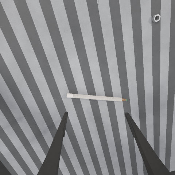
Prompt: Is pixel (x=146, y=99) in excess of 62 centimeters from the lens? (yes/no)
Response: No

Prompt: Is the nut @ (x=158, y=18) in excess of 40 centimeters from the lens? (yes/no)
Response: No

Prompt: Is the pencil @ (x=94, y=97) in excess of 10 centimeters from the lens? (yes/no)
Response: Yes

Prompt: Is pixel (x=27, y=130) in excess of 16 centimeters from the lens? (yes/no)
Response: Yes

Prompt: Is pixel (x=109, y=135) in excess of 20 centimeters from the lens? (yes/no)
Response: Yes

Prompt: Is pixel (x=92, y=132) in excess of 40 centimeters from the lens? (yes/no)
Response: No

